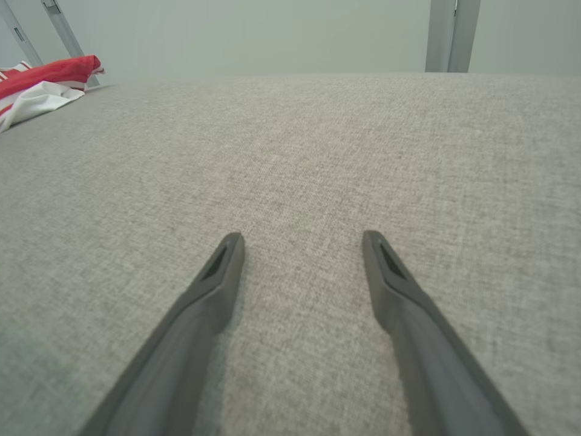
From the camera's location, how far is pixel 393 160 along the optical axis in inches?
5.25

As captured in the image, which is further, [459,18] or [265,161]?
[459,18]

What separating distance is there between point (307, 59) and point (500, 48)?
334 mm

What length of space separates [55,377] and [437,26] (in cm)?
60.6

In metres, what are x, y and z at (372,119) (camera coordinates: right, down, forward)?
(0.046, -0.055, 0.167)

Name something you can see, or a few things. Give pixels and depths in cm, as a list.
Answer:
- garment (8, 100): 30.0 cm

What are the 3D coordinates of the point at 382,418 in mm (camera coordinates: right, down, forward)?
(21, 45, 67)

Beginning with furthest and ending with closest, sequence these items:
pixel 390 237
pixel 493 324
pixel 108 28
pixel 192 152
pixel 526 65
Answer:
1. pixel 108 28
2. pixel 526 65
3. pixel 192 152
4. pixel 390 237
5. pixel 493 324

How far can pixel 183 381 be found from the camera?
6.3cm

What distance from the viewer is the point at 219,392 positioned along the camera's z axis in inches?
2.99

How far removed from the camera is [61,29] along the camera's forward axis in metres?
0.846

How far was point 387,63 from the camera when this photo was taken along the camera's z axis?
1.769ft

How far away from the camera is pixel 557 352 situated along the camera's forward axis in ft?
0.222

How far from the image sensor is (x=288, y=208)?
120 millimetres

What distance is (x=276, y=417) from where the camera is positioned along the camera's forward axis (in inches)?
2.73

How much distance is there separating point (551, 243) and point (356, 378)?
72 mm

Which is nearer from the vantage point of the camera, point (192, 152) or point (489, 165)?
point (489, 165)

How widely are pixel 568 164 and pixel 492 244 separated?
58mm
